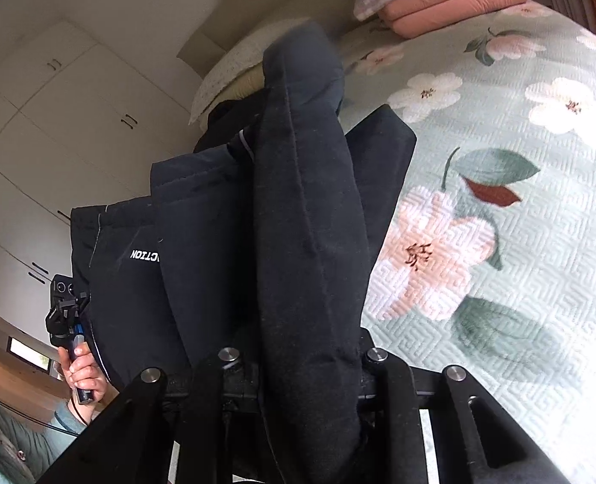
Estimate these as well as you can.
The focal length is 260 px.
Prompt: As seen in the photo, which lies farther from the camera: the spot at (x=117, y=179) or the spot at (x=207, y=64)?
Response: Farther: the spot at (x=117, y=179)

Prompt: Guess how far the spot at (x=192, y=182) is from the lens.
Response: The camera is 0.6 ft from the spot at (x=192, y=182).

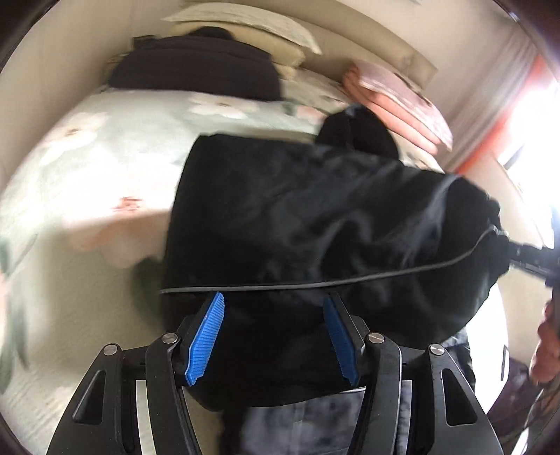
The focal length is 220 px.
Prompt: As seen in the photo, which lies farther from the camera: the spot at (x=252, y=410) or the spot at (x=359, y=364)?
Response: Farther: the spot at (x=252, y=410)

Prompt: Guess how far the spot at (x=281, y=130) is from the lens.
Response: The camera is 1.7 ft from the spot at (x=281, y=130).

